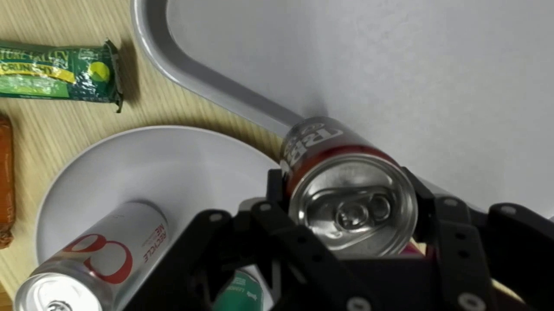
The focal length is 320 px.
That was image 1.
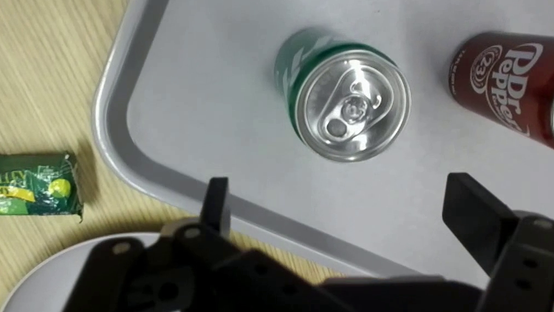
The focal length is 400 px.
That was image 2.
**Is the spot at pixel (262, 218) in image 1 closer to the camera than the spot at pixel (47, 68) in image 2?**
yes

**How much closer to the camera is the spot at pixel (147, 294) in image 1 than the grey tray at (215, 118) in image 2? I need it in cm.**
20.7 cm

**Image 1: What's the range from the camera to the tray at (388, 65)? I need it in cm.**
25.0 cm

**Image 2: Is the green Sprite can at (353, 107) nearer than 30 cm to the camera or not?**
yes

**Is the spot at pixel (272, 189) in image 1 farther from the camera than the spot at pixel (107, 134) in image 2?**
no

